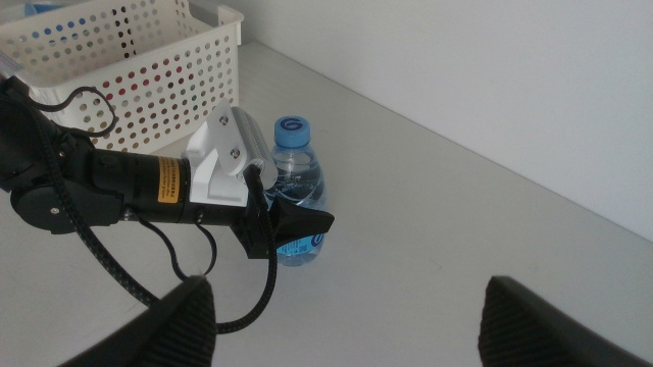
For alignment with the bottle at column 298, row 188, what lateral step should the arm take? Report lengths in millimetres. left: 33 mm
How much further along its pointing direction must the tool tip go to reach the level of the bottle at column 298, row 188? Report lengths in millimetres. 289 mm
